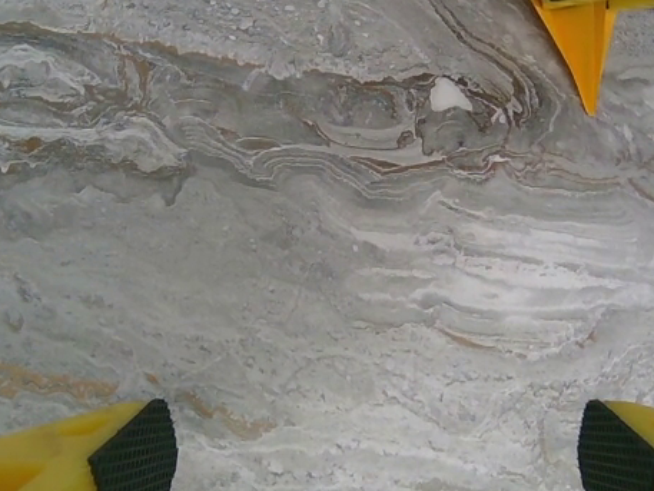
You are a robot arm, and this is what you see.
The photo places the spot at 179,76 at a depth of 23 cm.
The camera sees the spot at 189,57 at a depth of 23 cm.
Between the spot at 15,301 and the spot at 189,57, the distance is 11 cm.
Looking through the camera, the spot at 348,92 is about 25 cm away.
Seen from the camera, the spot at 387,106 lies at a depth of 25 cm.
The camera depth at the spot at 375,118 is 25 cm.
